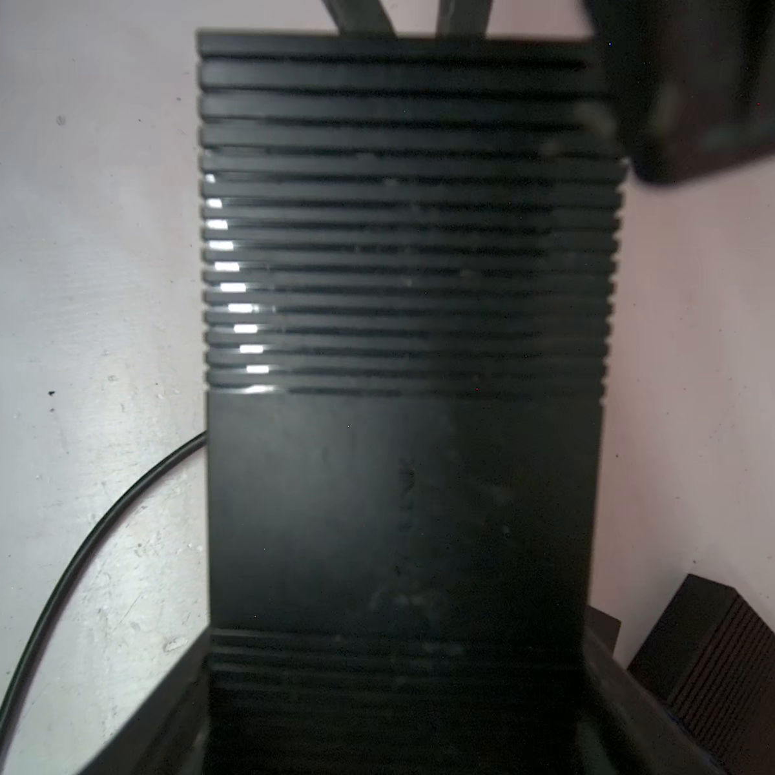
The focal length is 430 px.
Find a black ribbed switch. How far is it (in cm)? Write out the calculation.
Position in the image: (400, 281)
Opposite edges: (205, 404), (601, 401)
Size in the image = √((601 - 205)² + (404 - 401)²) = 396 px
Real size ≈ 6.4 cm
Distance = focal length × real size / size in the image = 430 × 6.4 / 396 = 6.9 cm
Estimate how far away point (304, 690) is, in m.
0.07
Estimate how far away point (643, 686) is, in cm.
21.8
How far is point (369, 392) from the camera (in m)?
0.07
